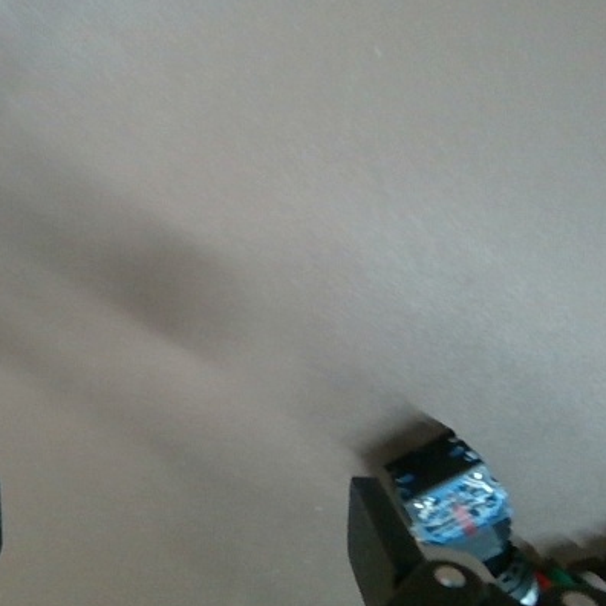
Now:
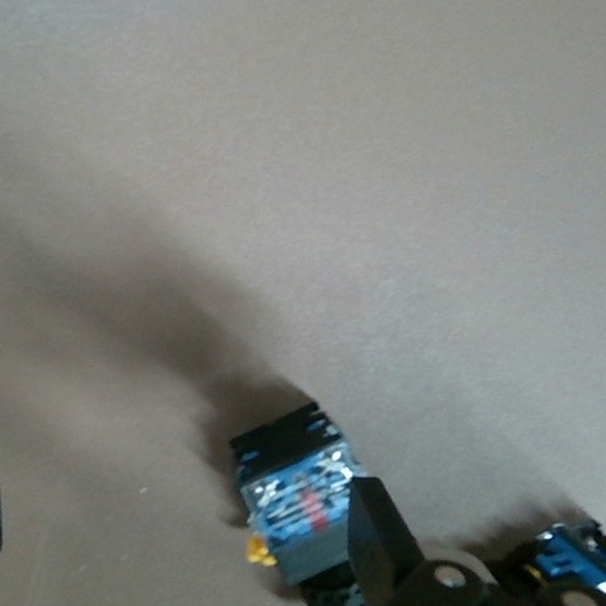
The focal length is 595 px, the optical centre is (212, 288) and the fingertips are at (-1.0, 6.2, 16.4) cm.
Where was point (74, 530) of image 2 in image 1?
[264, 541]
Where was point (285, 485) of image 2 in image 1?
[439, 501]
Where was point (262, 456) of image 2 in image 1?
[417, 480]
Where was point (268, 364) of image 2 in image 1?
[411, 404]
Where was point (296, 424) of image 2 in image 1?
[440, 451]
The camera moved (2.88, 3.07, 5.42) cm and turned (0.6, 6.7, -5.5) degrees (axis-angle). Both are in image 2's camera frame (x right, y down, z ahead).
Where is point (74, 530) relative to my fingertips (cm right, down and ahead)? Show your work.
Match in image 1: (264, 541)
Lens distortion: small
Without the rotation = (264, 541) rotated by (-0.6, -6.7, 5.5) degrees = (170, 549)
Shift in x = 170 - 74 = 96 px
Pixels from centre = 170 - 212 = -42 px
Depth = (focal length * move right - pixels from centre * move ahead) / shift = (595 * 2.88 - (-42) * 5.42) / 96 = (1713.6 - (-227.64)) / 96 = 1941.24 / 96 = 20.2 cm
Right of the camera = (x - centre x) * depth / focal length = (74 - 212) * 20.2 / 595 = -4.7 cm
Down from the camera = (y - centre y) * depth / focal length = (530 - 288) * 20.2 / 595 = 8.2 cm
From the fingertips = (right, down, depth) - fingertips = (-4.7, 8.2, 20.2) - (-1.0, 6.2, 16.4) = (-3.7, 2.0, 3.8) cm
If I closed now, would that point be between the fingertips? no
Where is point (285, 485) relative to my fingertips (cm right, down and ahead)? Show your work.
Match in image 1: (439, 501)
Lens distortion: small
Without the rotation = (439, 501) rotated by (-0.6, -6.7, 5.5) degrees = (342, 517)
Shift in x = 342 - 285 = 57 px
Pixels from centre = 342 - 212 = 130 px
Depth = (focal length * move right - pixels from centre * move ahead) / shift = (595 * 2.88 - 130 * 5.42) / 57 = (1713.6 - 704.6) / 57 = 1009 / 57 = 17.7 cm
Right of the camera = (x - centre x) * depth / focal length = (285 - 212) * 17.7 / 595 = 2.2 cm
Down from the camera = (y - centre y) * depth / focal length = (485 - 288) * 17.7 / 595 = 5.9 cm
From the fingertips = (right, down, depth) - fingertips = (2.2, 5.9, 17.7) - (-1.0, 6.2, 16.4) = (3.2, -0.3, 1.3) cm
If I closed now, would that point be between the fingertips? maybe
